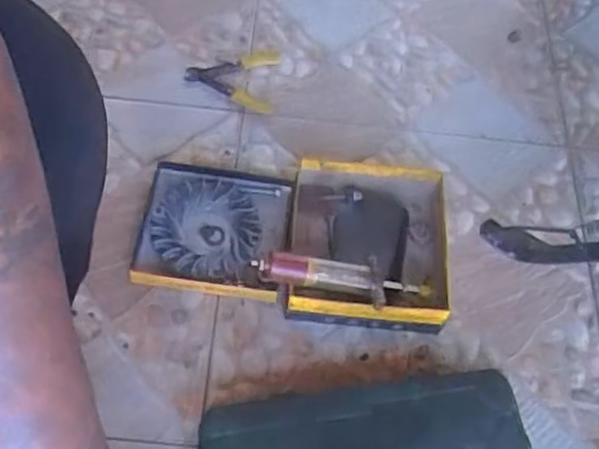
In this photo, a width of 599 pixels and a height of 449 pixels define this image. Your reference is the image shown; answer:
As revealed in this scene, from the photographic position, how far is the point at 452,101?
885 mm

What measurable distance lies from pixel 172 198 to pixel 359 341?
0.816 ft

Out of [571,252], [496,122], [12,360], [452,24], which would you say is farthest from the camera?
[452,24]

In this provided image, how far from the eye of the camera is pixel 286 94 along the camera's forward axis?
87.5 cm

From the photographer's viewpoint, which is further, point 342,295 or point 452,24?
point 452,24

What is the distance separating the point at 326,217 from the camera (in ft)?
2.553

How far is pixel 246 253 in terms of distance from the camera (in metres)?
0.736

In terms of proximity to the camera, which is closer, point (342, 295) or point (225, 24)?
point (342, 295)

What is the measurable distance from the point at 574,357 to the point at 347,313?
0.799ft

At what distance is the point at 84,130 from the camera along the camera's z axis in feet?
1.141

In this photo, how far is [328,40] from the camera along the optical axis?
3.051 ft

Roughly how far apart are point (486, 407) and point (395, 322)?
0.421 ft

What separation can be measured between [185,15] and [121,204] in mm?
314

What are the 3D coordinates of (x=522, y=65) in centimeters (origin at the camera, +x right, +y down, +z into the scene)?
(29.0, -20.7, 92.9)

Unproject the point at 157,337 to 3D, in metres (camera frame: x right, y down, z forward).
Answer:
(-0.145, 0.115, 0.720)

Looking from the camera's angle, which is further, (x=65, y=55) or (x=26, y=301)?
(x=65, y=55)

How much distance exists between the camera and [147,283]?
709 millimetres

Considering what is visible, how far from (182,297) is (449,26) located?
535 mm

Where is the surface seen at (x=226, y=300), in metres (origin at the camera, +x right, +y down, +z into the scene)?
(-0.075, 0.078, 0.726)

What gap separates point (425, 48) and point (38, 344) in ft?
2.608

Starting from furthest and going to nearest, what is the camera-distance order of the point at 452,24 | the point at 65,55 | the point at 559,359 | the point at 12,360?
1. the point at 452,24
2. the point at 559,359
3. the point at 65,55
4. the point at 12,360

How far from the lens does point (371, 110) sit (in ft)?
2.838

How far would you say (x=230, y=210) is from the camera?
76.3cm
